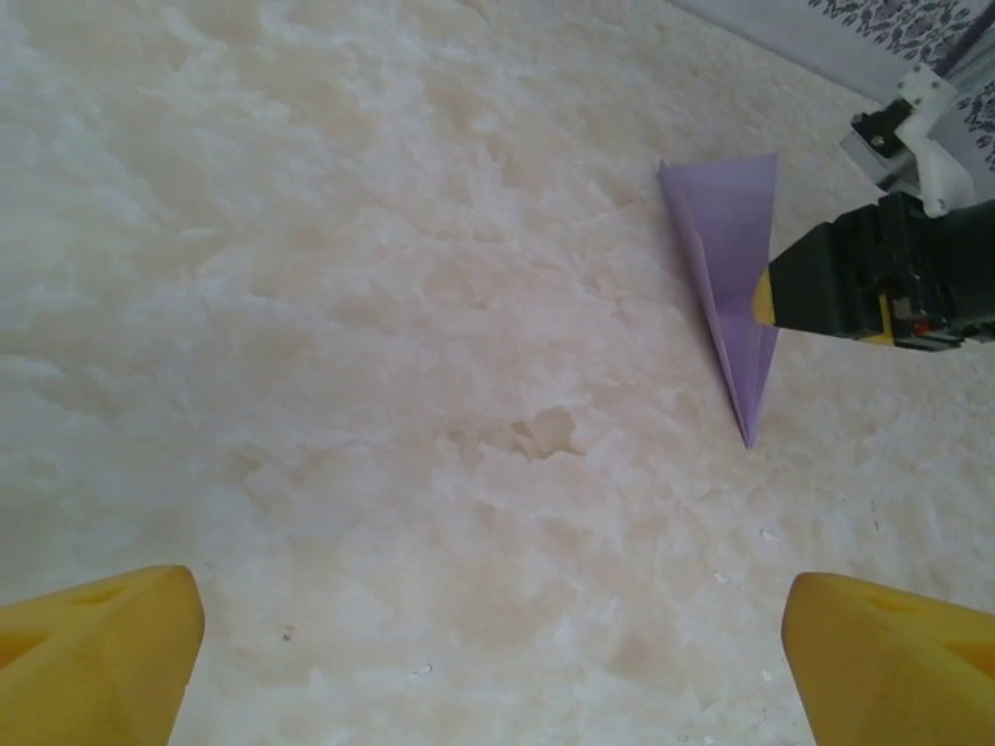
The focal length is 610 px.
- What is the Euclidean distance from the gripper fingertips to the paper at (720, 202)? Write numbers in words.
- Seventeen inches.
